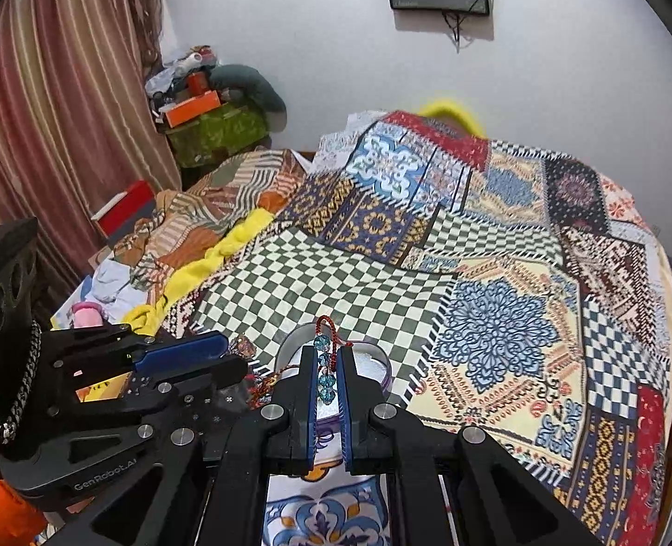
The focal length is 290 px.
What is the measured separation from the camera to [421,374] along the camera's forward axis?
0.24 m

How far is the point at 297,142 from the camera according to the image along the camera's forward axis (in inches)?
62.69

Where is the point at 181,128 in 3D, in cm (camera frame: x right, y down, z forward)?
(-80.4, -77.6, 121.9)

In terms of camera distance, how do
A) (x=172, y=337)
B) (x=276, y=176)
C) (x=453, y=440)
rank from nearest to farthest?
(x=453, y=440) < (x=172, y=337) < (x=276, y=176)

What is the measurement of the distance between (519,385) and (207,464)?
0.764 ft

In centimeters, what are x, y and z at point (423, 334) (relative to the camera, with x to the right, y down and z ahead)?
(8.4, 5.8, 26.0)

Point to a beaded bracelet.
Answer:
(325, 364)

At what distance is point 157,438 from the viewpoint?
0.275 feet

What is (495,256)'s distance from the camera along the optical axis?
32.6cm

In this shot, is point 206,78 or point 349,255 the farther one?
point 206,78

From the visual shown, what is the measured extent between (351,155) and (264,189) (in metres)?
0.49

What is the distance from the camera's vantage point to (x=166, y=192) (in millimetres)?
865

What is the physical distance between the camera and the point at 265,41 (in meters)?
1.14

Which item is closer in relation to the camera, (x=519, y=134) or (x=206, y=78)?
(x=519, y=134)

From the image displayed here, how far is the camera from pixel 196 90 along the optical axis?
1.08 metres

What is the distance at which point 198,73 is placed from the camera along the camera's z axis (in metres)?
1.03

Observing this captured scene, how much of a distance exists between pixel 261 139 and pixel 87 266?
1302mm

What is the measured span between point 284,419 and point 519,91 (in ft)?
4.39
